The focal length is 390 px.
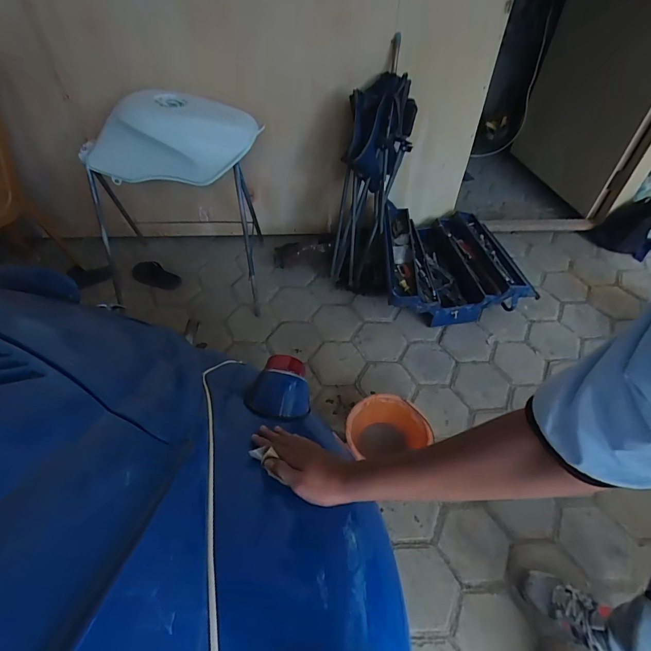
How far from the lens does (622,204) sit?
1926 mm

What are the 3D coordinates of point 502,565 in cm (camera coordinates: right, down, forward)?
(47.9, 65.0, 104.7)

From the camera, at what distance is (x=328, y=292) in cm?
169.8

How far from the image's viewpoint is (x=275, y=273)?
1.779 metres

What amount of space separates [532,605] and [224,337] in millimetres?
1248

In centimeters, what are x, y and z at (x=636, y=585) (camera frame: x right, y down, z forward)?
(81.3, 68.1, 101.1)

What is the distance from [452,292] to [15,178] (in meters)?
1.903

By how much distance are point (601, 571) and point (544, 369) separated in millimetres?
687

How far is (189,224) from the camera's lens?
75.34 inches

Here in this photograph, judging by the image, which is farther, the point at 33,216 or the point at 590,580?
the point at 33,216

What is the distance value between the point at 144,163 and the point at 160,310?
63.6cm

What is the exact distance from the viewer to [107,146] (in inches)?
52.10

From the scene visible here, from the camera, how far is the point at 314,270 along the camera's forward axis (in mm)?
1720

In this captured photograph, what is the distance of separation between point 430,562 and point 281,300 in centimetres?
109.5

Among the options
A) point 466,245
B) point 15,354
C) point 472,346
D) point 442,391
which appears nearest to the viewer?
point 15,354

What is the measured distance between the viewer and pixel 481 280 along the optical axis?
1.600 metres

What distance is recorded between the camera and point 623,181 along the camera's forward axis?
6.143ft

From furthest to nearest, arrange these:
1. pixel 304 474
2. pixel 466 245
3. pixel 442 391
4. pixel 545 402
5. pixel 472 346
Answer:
pixel 466 245 → pixel 472 346 → pixel 442 391 → pixel 304 474 → pixel 545 402

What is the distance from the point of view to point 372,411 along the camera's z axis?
1.202 metres

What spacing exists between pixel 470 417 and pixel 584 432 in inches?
42.59

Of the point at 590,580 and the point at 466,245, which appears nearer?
the point at 590,580

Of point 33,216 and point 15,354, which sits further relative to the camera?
point 33,216

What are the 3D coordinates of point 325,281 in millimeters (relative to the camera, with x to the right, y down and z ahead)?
(-1, -194, 1720)
